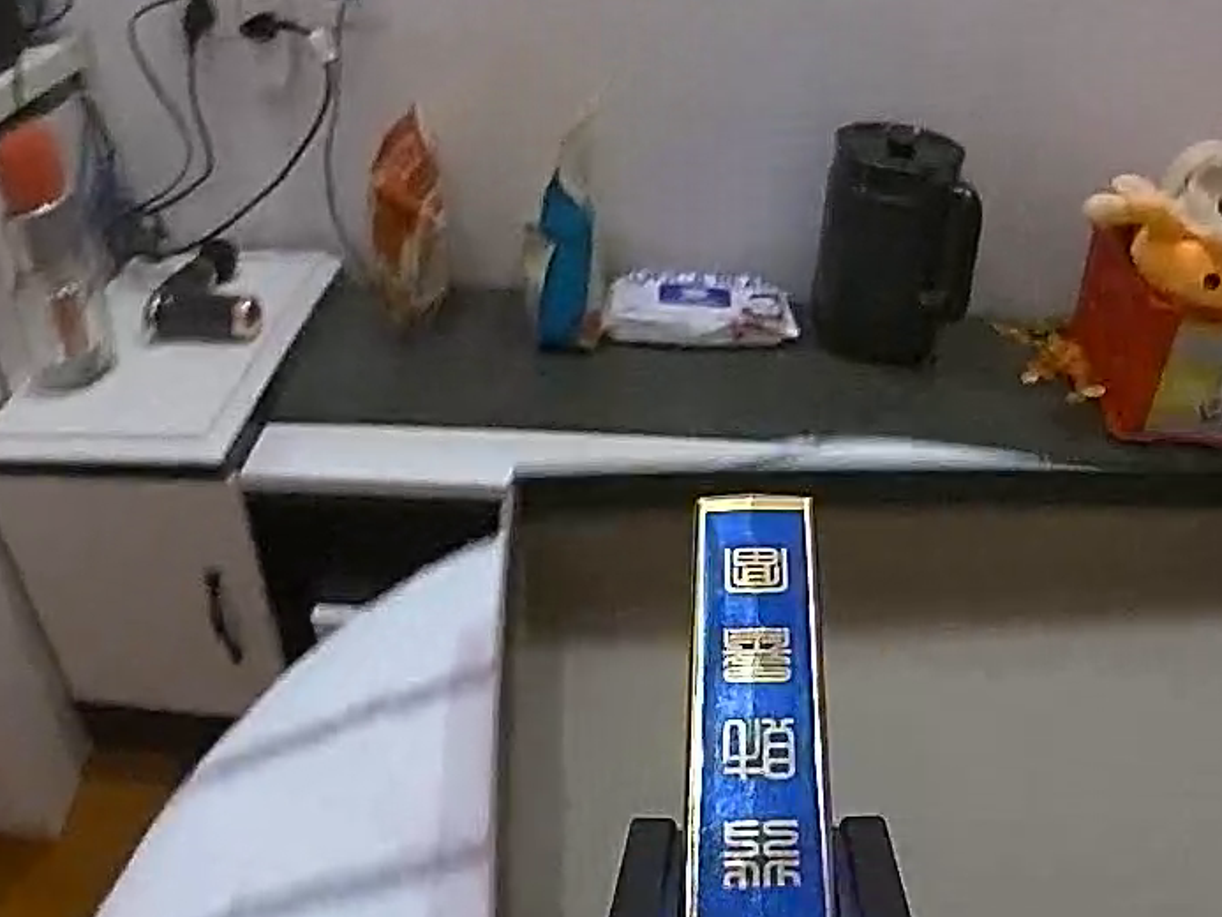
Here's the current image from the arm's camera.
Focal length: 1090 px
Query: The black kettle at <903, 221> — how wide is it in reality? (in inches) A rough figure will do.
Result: 6 inches
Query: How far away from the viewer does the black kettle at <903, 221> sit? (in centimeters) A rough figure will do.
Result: 98 centimeters
